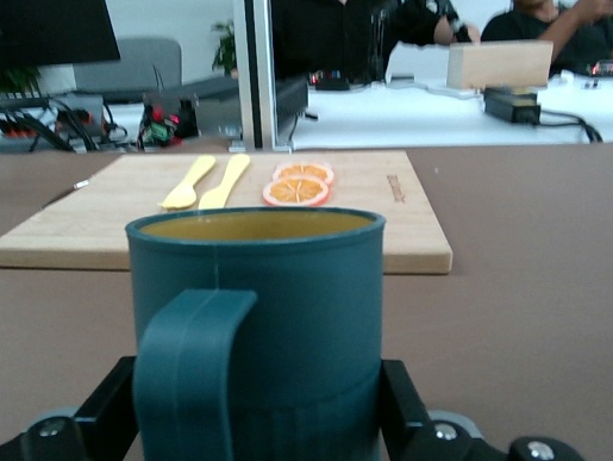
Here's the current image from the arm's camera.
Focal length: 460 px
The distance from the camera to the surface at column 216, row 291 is 10.8cm.
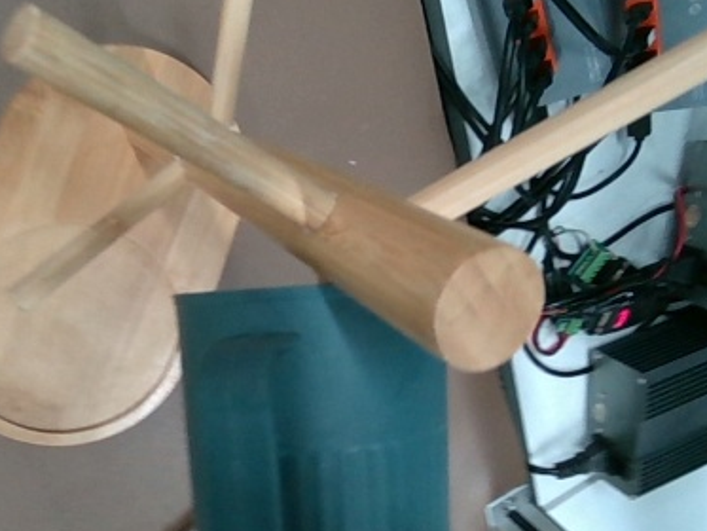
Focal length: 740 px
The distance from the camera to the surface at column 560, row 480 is 63.0cm.
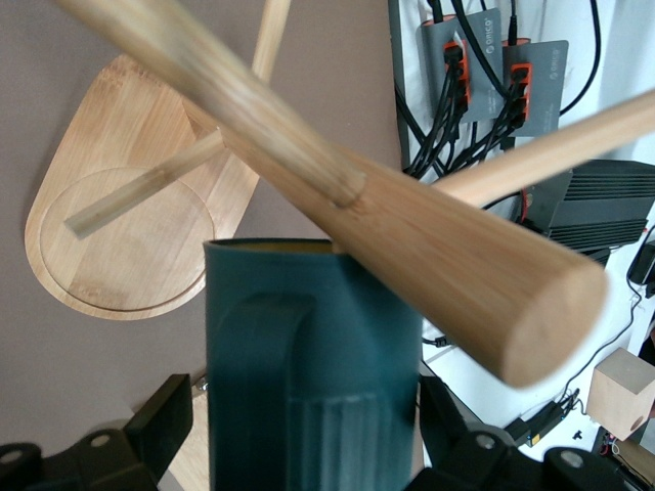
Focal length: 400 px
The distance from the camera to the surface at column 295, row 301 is 10.2cm.
